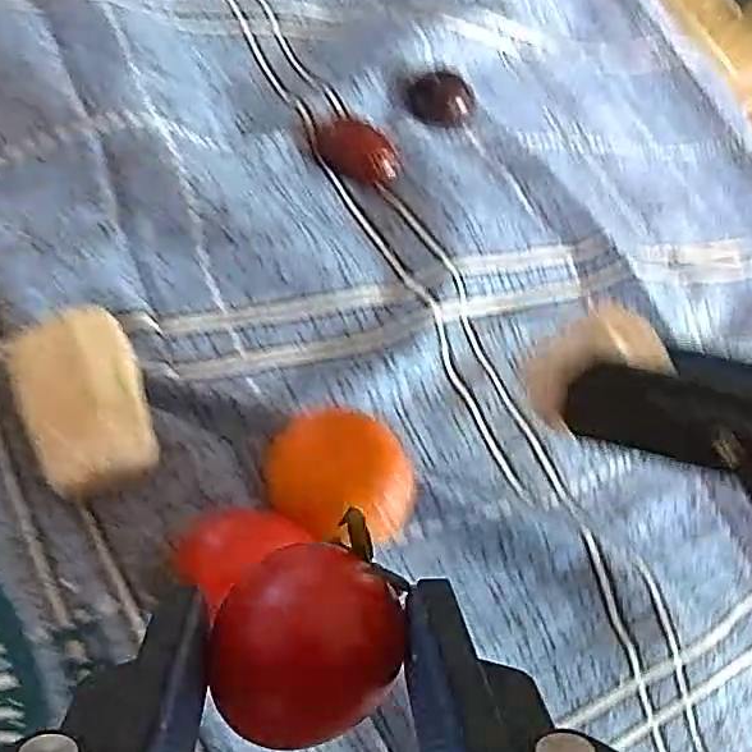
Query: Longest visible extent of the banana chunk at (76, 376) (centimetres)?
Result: My estimate is 4.1 centimetres.
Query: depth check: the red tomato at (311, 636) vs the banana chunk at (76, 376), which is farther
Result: It's the banana chunk.
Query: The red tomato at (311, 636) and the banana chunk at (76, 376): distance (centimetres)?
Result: Straight line: 9.0 centimetres.
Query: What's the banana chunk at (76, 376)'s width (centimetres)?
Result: I'd estimate 2.9 centimetres.
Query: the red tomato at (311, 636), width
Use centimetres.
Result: About 3.2 centimetres.
